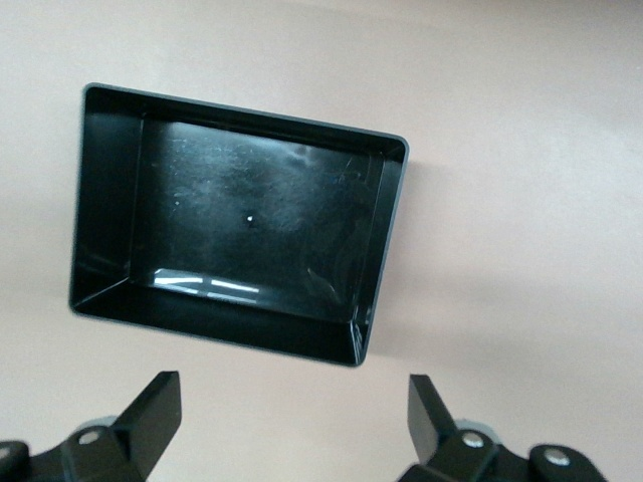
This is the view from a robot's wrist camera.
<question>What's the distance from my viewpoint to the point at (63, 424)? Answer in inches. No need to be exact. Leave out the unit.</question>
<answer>22</answer>
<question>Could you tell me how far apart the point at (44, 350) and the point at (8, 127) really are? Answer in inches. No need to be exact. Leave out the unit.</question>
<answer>12</answer>
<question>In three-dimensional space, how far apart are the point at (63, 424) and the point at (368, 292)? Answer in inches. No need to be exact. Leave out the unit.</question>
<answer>19</answer>
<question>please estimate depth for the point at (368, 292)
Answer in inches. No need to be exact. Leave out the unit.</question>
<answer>18</answer>
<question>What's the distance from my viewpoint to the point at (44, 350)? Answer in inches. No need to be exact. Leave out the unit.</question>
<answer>21</answer>
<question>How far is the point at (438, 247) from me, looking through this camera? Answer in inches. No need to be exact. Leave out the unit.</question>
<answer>19</answer>
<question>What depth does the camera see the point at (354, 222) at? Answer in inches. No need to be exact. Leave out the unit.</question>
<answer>19</answer>
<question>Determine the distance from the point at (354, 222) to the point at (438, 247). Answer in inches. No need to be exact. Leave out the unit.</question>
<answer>4</answer>
